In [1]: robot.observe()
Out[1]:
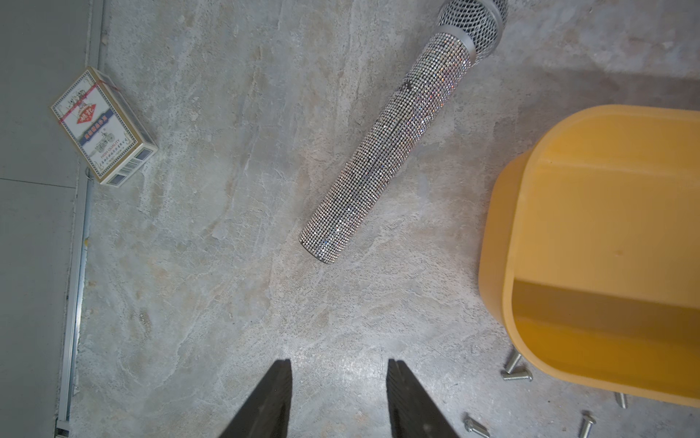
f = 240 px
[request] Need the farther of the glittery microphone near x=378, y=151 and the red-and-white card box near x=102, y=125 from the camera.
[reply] the red-and-white card box
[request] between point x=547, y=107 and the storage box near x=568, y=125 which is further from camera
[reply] point x=547, y=107
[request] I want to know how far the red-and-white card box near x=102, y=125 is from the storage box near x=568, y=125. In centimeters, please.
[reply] 37.3 cm
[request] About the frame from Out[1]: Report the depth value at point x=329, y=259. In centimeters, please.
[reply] 20.3 cm
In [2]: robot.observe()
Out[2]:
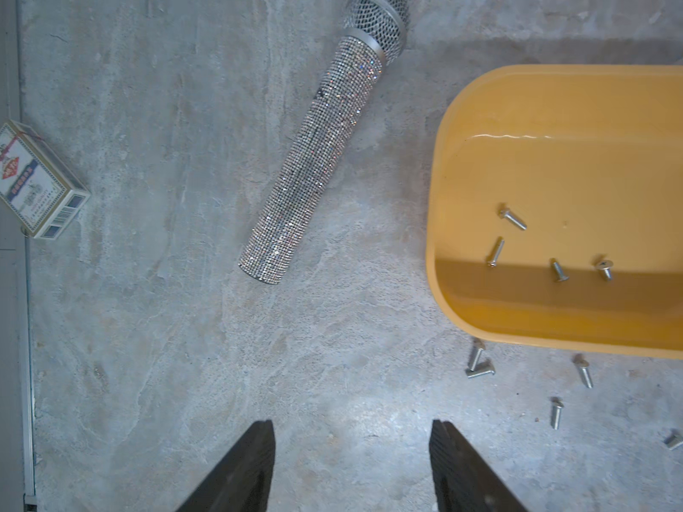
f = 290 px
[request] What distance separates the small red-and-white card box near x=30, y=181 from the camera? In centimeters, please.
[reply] 27.4 cm
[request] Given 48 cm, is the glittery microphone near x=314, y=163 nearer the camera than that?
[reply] yes
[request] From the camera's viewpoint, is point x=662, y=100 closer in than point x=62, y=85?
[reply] yes
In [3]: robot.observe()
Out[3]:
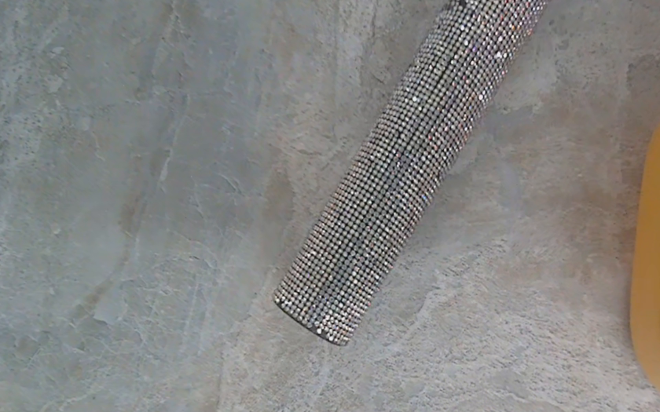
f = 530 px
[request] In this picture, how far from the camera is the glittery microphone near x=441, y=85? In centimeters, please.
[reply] 21.9 cm
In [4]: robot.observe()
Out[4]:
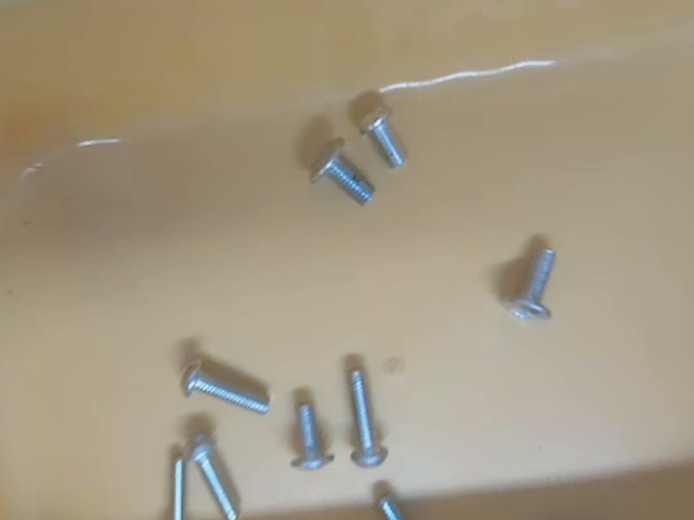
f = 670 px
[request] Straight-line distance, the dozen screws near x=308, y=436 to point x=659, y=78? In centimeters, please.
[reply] 11.5 cm
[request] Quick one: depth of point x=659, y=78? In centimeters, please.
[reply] 16.9 cm
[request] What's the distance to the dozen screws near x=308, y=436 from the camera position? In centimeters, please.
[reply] 17.0 cm
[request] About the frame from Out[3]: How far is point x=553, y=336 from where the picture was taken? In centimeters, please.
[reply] 22.6 cm
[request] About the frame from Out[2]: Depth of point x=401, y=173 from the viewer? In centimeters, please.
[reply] 24.8 cm
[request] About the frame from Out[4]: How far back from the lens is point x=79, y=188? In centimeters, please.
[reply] 16.6 cm
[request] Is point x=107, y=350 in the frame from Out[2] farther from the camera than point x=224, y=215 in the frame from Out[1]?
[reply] yes
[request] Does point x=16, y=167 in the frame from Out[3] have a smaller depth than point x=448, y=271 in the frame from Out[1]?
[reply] no
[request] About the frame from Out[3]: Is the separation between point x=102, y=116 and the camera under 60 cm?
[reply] yes
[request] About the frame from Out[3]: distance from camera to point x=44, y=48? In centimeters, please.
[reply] 30.2 cm
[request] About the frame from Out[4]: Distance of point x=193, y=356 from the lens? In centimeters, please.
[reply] 17.0 cm
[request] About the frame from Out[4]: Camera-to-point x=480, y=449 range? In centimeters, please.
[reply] 17.4 cm
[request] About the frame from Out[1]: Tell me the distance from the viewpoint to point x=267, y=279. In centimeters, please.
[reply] 23.9 cm
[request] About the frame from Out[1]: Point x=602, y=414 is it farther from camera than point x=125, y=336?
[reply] no
